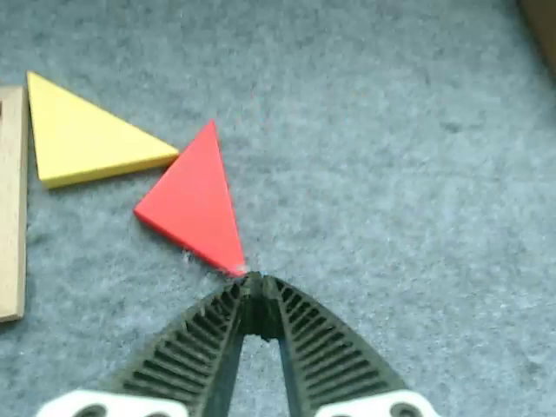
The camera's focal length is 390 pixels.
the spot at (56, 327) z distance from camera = 17.4 cm
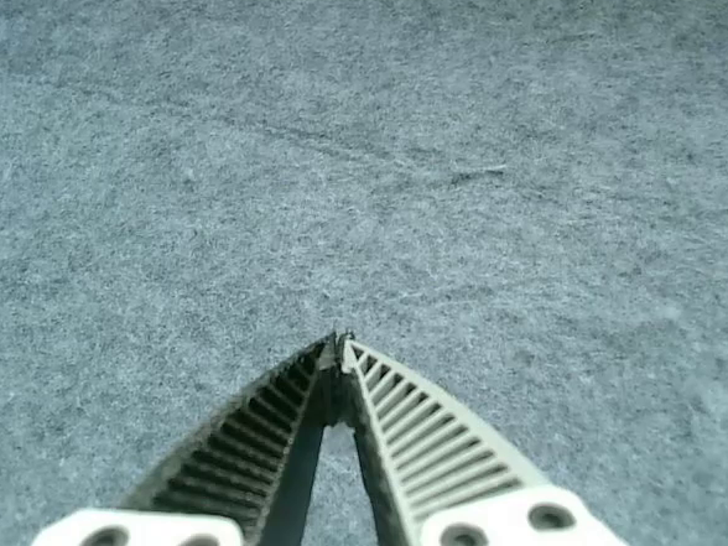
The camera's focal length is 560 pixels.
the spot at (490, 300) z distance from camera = 19.7 cm
